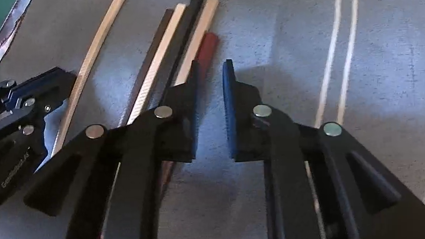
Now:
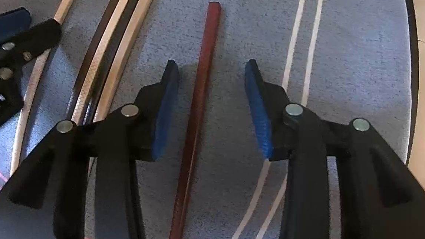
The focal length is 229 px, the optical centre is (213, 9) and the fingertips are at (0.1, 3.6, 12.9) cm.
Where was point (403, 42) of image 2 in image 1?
out of view
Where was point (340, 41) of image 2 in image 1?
[373, 57]
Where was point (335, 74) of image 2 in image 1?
[369, 90]
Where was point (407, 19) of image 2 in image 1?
out of view
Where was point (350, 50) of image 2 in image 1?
[383, 65]
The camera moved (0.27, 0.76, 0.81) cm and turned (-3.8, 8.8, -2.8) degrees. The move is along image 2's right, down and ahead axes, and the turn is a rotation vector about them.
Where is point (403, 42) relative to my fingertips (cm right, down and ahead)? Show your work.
Same point in image 1: out of view, so can't triangulate
Estimated depth ~ 12.2 cm
Right of the camera ~ 13.8 cm
Down from the camera ~ 2.3 cm
From the fingertips = (right, down, depth) - fingertips = (13.8, 2.3, 12.2) - (0.1, 3.6, 12.9) = (13.7, -1.3, -0.7) cm
Between the fingers? no
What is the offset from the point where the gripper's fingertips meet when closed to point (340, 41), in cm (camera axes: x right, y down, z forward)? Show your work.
Same point in image 1: (373, 57)
Lens distortion: too large to triangulate
Estimated depth ~ 13.0 cm
Right of the camera ~ 8.2 cm
Down from the camera ~ 2.0 cm
From the fingertips = (right, down, depth) - fingertips = (8.2, 2.0, 13.0) - (0.1, 3.6, 12.9) = (8.1, -1.6, 0.1) cm
Between the fingers? no
